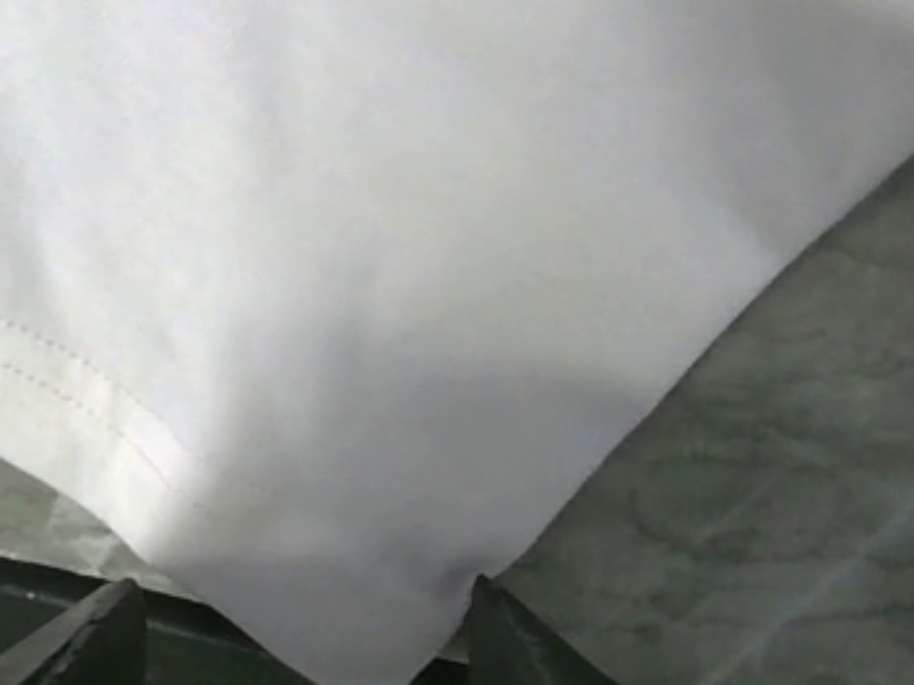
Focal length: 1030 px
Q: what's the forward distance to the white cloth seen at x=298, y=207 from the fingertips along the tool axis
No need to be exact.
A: Roughly 2 centimeters ahead of the tips.
